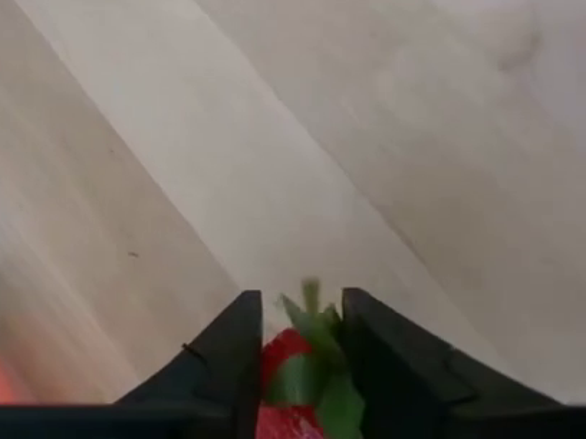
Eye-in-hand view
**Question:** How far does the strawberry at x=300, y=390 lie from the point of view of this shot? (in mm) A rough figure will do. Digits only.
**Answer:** 98

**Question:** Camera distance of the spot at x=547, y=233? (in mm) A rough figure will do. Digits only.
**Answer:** 129

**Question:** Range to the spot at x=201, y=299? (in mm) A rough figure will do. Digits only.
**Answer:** 150

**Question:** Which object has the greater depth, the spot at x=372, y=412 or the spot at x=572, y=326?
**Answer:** spot at x=572, y=326

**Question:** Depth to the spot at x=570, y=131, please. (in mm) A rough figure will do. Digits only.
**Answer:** 127

